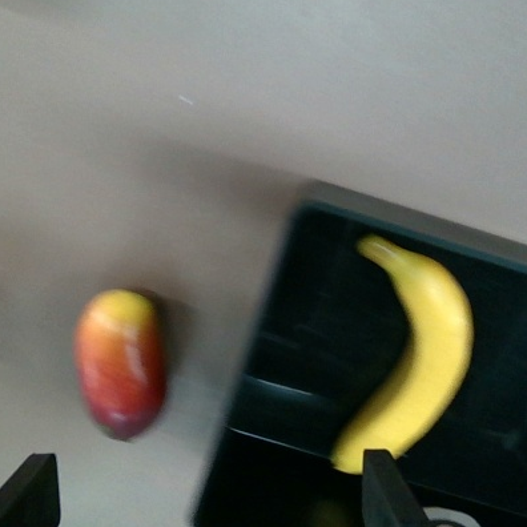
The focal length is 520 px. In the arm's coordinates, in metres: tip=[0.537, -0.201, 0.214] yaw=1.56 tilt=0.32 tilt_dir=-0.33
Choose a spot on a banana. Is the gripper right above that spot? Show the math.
Banana: at (421, 387)
Going straight down, the gripper lands at: (262, 238)
Offset right in the picture ≈ 0.112 m
Offset up in the picture ≈ -0.093 m
Picture right, in the arm's axes = (cos(yaw), sin(yaw)) = (cos(1.56), sin(1.56)) = (0.011, 1.000)
Picture up, in the arm's axes = (-sin(yaw), cos(yaw)) = (-1.000, 0.011)
Move = offset right · picture right + offset up · picture up = 0.112 · (0.011, 1.000) + (-0.093) · (-1.000, 0.011) = (0.094, 0.111) m
Goal = tip + move = (0.537, -0.201) + (0.094, 0.111) = (0.631, -0.090) m
Distance to move = √(0.094² + 0.111²) = 0.145 m
Lined up (within 0.02 m)? 0.145 ≥ 0.02, so no
